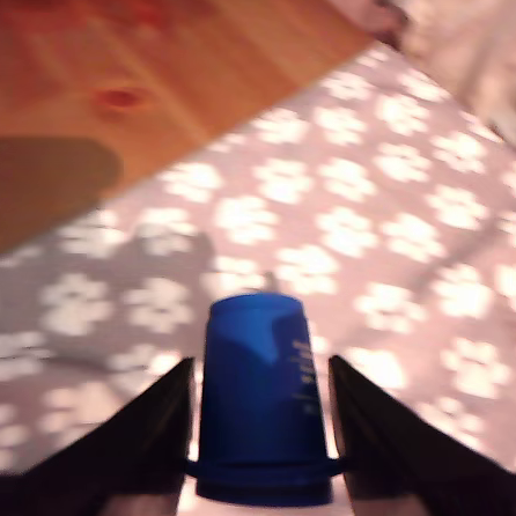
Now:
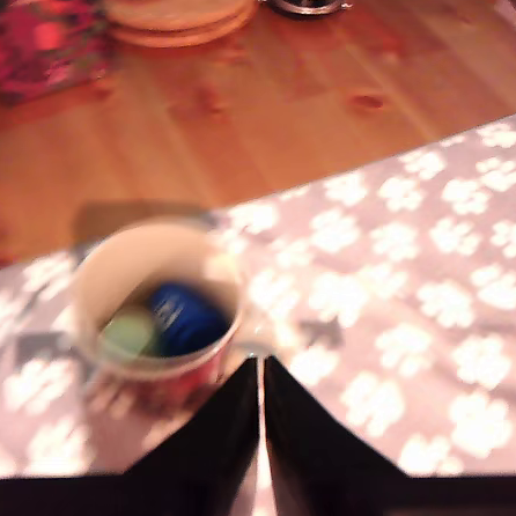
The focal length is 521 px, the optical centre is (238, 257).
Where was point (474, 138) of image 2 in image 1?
[252, 133]
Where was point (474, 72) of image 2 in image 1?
[252, 41]
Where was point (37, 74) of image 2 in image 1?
out of view
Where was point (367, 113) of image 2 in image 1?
[119, 117]
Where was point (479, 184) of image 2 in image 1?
[261, 198]
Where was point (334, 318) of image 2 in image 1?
hidden
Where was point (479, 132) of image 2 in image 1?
[258, 125]
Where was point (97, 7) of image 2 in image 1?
out of view
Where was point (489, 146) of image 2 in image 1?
[271, 142]
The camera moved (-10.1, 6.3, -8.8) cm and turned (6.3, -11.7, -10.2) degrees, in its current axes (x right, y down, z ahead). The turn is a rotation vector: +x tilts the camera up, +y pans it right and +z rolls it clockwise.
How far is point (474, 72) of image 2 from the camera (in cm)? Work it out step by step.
Same point in image 1: (252, 41)
Lens distortion: small
Without the rotation = (252, 41) rotated by (-6.3, 11.7, 10.2) degrees = (391, 115)
Shift in x = 391 - 474 = -83 px
Pixels from centre = 391 - 238 = 153 px
Depth = (focal length * move right - pixels from centre * move ahead) / shift = (521 * (-10.1) - 153 * (-8.8)) / (-83) = (-5262.1 - (-1346.4)) / (-83) = -3915.7 / (-83) = 47.2 cm
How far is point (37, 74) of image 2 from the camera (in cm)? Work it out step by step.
Same point in image 1: out of view, so can't triangulate
Depth by eye: about 41.7 cm
